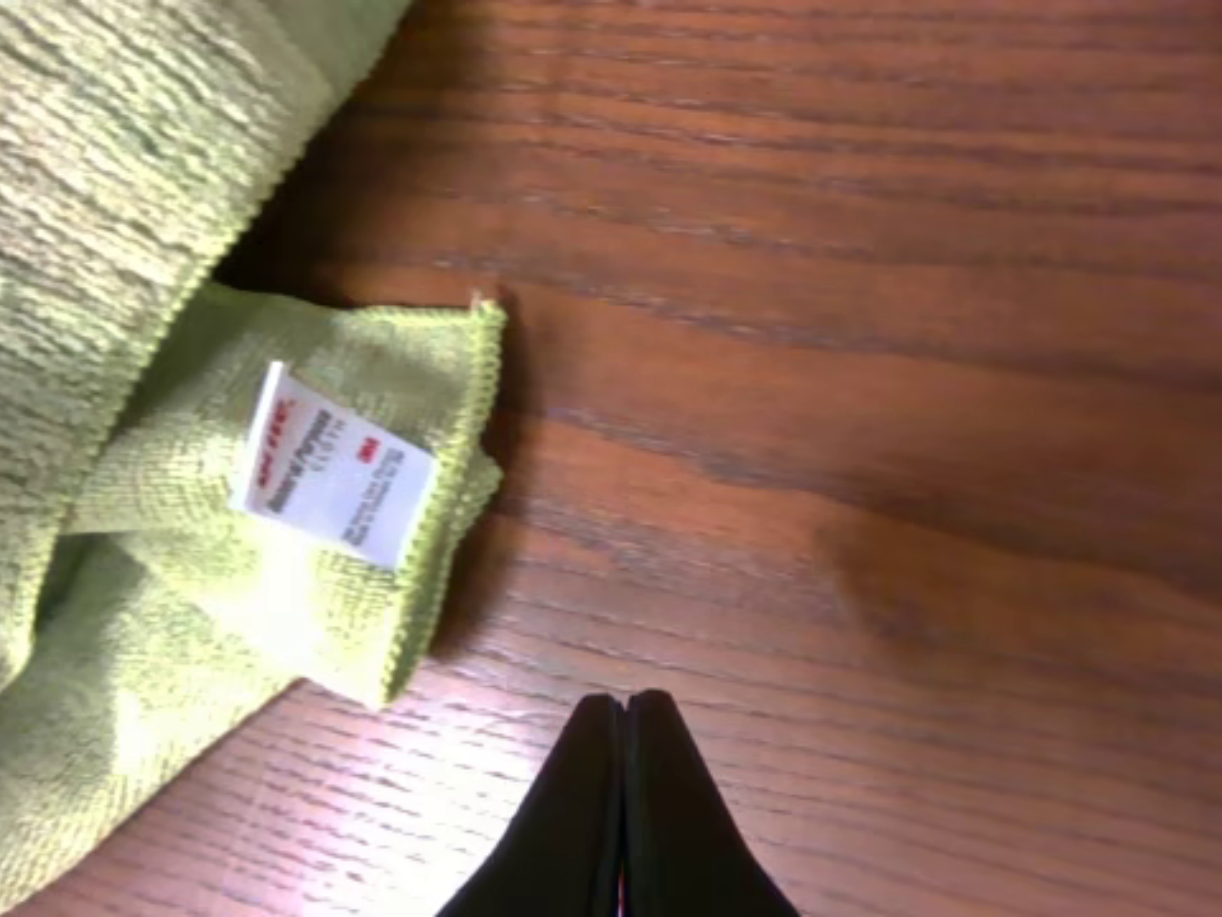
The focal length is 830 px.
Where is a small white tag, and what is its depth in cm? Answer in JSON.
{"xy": [332, 475], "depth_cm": 12.8}
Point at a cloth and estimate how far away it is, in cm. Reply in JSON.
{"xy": [82, 615], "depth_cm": 16.9}
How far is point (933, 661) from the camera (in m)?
0.136
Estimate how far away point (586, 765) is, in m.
0.075
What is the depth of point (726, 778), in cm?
14.3
